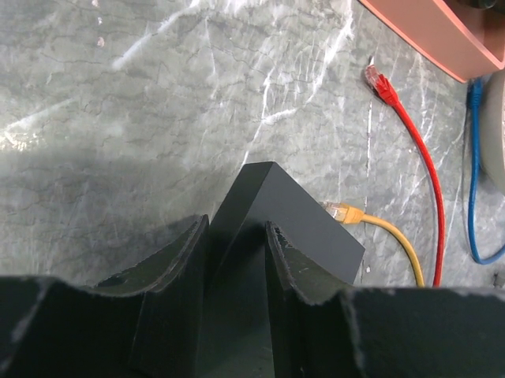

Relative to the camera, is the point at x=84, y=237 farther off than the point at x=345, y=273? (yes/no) No.
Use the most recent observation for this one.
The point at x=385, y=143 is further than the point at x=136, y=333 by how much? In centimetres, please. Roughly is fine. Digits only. 21
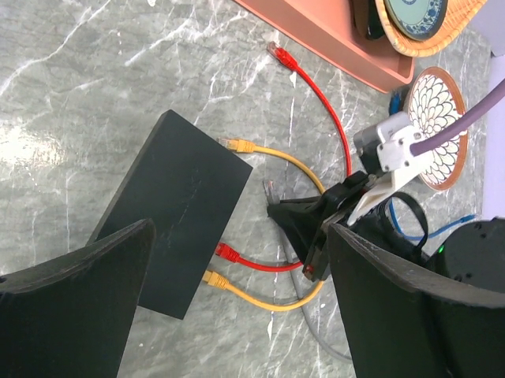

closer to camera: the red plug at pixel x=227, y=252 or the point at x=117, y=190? point at x=117, y=190
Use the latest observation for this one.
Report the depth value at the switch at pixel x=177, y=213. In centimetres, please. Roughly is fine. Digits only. 27
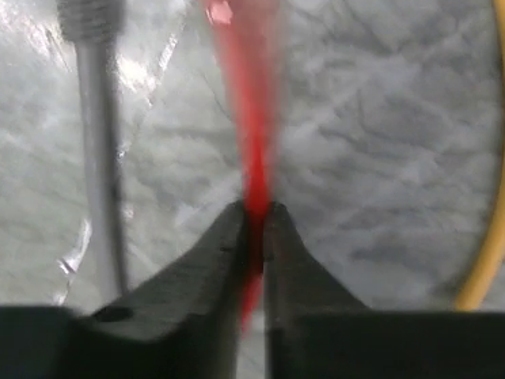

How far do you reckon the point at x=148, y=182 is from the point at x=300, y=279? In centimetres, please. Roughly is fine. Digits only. 7
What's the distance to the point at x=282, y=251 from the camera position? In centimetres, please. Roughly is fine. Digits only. 11
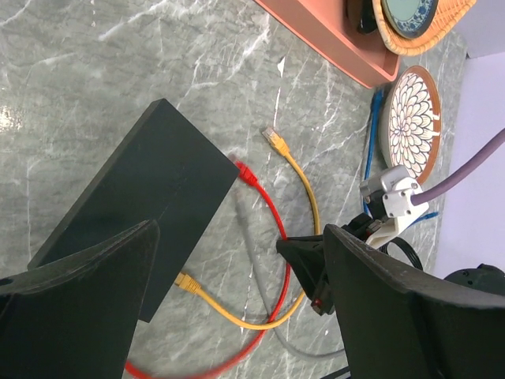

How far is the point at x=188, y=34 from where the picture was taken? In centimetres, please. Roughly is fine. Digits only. 28
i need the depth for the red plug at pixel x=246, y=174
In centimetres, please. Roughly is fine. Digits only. 33
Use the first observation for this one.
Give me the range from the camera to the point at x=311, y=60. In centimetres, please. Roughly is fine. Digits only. 20
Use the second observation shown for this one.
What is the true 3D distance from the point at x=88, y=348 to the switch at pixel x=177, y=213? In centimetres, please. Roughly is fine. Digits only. 18
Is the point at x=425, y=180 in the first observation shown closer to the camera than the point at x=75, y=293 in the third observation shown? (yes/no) No.
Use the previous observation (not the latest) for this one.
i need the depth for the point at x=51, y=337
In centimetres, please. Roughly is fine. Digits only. 3
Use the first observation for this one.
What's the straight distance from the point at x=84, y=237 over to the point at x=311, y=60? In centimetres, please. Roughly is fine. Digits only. 17
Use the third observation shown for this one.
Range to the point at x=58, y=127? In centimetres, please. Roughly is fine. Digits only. 14
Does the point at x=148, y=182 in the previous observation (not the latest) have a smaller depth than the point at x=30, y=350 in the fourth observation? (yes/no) No.
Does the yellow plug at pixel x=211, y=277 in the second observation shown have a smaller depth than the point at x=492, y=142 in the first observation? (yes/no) Yes.
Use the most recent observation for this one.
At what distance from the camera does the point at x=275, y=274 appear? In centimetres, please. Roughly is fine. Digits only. 38
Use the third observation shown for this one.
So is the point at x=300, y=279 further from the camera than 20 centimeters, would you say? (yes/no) No.
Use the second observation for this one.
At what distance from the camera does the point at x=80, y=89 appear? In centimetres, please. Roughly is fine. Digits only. 25
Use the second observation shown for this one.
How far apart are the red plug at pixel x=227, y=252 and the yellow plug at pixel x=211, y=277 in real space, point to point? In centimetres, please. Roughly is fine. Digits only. 3
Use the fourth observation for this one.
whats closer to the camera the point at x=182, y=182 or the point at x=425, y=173 point at x=182, y=182
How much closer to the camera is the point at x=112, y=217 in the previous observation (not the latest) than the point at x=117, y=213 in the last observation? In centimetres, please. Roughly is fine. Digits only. 8
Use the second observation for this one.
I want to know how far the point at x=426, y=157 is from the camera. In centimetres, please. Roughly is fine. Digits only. 21
